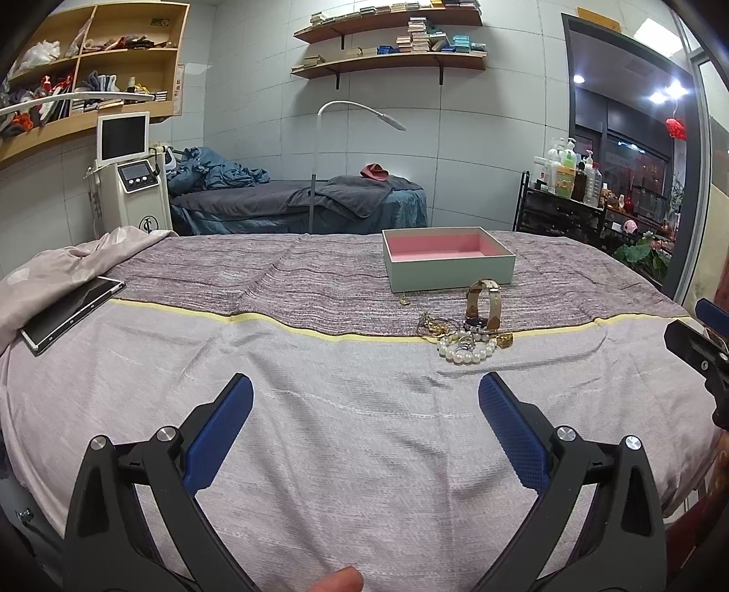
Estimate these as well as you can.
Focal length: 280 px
Depth estimate for the surface at (259, 474), please. Report lengths in m.
Around 0.152 m.
Based on this photo, what's the distance between the surface at (507, 196) and the surface at (314, 232)? Report lengths in m.
The distance is about 1.038 m.
In this picture, how far from the camera is the surface at (243, 127)? Report lengths in m.
About 1.908 m from the camera.
Measure how far the surface at (259, 474) and the surface at (397, 380) are from each other. Report lengths in m.
Best guess: 0.140 m.
In this image, is the surface at (438, 198) over 2.9 m away from the camera?
no
State how much farther from the camera the surface at (507, 196) is than the surface at (544, 385). Report lengths in m.
The surface at (507, 196) is 1.098 m farther back.
Looking at this photo, what's the depth of the surface at (397, 380)? Report lengths in m.
The depth is 0.237 m.
Estimate the camera's range to the surface at (314, 232). Report lengths in m.
Roughly 1.060 m.
